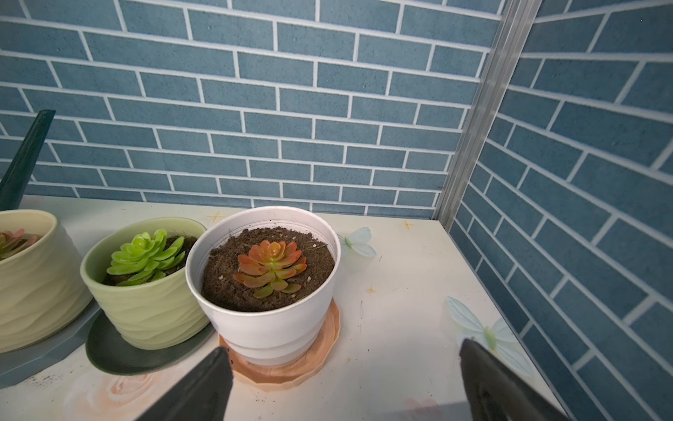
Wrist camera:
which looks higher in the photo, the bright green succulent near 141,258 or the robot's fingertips The bright green succulent near 141,258
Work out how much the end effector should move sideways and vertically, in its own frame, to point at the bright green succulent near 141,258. 0.193 meters to the left, 0.045 meters down
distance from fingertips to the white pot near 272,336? 0.109 meters
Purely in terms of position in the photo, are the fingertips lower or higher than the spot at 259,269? Lower
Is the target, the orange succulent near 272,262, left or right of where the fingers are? Left
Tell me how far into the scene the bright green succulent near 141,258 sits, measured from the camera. 0.227 meters
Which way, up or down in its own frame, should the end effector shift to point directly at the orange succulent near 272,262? Down
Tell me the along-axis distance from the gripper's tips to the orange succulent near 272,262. 0.115 meters
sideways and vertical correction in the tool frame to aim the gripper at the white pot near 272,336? 0.054 meters to the left, 0.071 meters down
